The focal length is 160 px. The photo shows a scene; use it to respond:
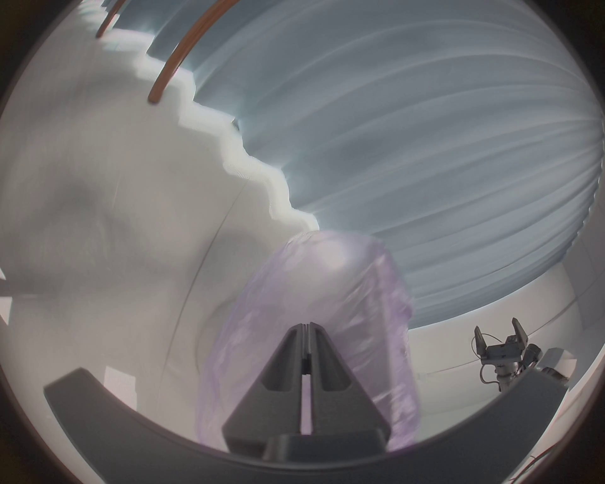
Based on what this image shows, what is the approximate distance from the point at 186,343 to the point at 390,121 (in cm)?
63.7

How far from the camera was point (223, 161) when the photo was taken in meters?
0.35

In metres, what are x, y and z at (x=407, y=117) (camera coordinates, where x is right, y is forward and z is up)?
(0.274, 0.309, 0.326)

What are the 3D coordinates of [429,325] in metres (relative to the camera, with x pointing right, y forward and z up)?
(1.449, 1.435, -0.955)

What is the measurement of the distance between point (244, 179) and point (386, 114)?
408mm

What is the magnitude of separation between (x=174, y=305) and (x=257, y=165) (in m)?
0.41

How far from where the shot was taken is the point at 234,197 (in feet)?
1.14

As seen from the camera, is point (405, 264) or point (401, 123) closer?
point (401, 123)

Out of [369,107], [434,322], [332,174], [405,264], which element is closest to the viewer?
[369,107]

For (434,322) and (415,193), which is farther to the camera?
(434,322)

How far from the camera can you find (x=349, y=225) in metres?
0.65

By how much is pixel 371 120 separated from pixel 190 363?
2.061 ft

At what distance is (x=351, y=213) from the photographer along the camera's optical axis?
0.60 meters

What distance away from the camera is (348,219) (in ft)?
2.08

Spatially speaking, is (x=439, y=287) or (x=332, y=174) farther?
(x=439, y=287)

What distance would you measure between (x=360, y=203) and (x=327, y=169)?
0.611 ft

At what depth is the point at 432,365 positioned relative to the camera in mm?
1190

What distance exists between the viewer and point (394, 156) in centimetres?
39.0

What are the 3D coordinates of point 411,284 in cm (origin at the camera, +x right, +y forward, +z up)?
(64.3, 83.5, -24.8)

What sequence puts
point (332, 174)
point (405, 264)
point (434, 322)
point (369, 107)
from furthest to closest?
point (434, 322) > point (405, 264) > point (332, 174) > point (369, 107)

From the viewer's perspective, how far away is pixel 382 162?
0.41 meters

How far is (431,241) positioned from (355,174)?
0.48 metres

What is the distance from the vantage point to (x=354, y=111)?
1.024 ft
